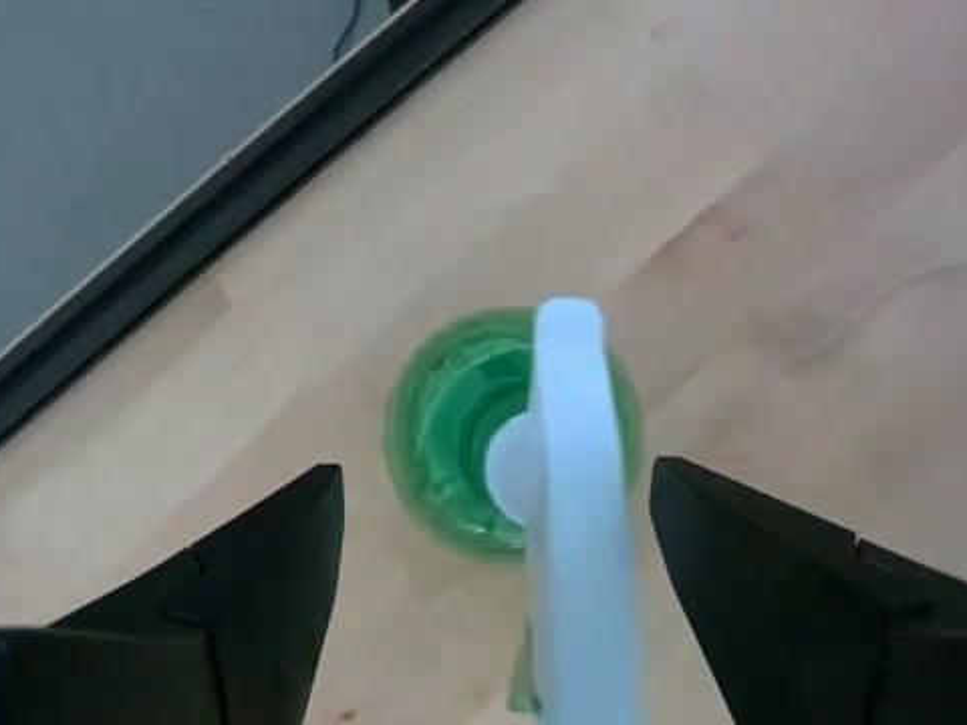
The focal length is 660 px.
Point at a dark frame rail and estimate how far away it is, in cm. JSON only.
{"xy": [166, 262], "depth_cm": 25.1}
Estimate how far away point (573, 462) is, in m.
0.114
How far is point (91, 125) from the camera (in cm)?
111.0
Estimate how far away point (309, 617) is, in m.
0.088
